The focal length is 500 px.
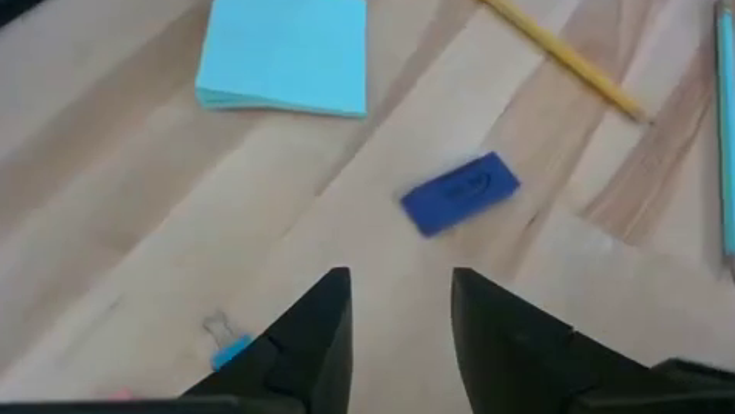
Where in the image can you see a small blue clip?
(226, 343)

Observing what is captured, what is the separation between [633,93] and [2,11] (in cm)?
33.3

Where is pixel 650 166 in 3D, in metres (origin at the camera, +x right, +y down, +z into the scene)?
(0.139, -0.020, 0.245)

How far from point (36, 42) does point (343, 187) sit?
183 millimetres

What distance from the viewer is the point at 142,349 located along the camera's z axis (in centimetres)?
19.0

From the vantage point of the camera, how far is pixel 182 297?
20.1cm

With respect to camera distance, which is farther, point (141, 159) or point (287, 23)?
point (287, 23)

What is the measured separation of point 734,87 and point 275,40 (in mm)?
248

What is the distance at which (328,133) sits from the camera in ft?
0.796

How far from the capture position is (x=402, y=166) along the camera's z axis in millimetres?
236

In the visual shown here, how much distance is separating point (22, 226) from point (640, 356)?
259 millimetres

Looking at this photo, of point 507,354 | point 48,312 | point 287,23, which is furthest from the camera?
point 287,23

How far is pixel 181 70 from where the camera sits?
0.257 metres

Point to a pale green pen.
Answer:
[723, 130]

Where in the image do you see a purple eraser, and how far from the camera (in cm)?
(460,195), 22.8 cm

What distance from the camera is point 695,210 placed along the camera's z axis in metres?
0.234

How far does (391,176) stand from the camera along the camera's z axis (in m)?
0.233

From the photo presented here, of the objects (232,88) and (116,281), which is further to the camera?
(232,88)

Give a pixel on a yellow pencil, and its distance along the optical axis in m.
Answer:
(530, 27), 0.286 m

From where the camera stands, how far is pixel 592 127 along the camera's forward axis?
0.255 metres

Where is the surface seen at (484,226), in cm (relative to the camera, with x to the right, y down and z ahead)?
(5.2, 0.8, 22.4)
